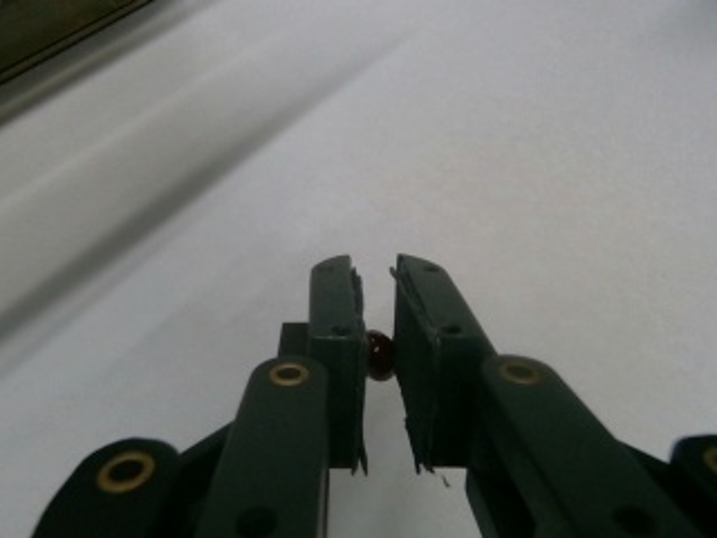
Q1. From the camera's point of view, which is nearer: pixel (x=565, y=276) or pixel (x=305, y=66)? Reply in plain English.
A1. Weighing pixel (x=565, y=276) against pixel (x=305, y=66) for camera distance, the nearer is pixel (x=565, y=276).

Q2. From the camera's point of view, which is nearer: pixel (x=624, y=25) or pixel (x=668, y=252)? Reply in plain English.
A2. Weighing pixel (x=624, y=25) against pixel (x=668, y=252) for camera distance, the nearer is pixel (x=668, y=252).

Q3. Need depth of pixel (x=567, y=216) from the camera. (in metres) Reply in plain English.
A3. As far as I can tell, pixel (x=567, y=216) is 0.174 metres from the camera.

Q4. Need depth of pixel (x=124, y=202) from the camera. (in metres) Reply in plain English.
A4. Looking through the camera, pixel (x=124, y=202) is about 0.152 metres away.

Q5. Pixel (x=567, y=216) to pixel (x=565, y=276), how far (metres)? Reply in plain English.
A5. The Euclidean distance from pixel (x=567, y=216) to pixel (x=565, y=276) measures 0.024 metres.

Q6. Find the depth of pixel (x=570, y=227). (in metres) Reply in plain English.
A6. The distance from the camera to pixel (x=570, y=227) is 0.172 metres.

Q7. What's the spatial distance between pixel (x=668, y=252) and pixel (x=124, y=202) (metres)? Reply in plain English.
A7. The vector from pixel (x=668, y=252) to pixel (x=124, y=202) has a length of 0.183 metres.

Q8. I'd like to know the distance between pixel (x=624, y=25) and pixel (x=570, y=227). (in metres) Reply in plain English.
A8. From pixel (x=624, y=25) to pixel (x=570, y=227) it is 0.117 metres.

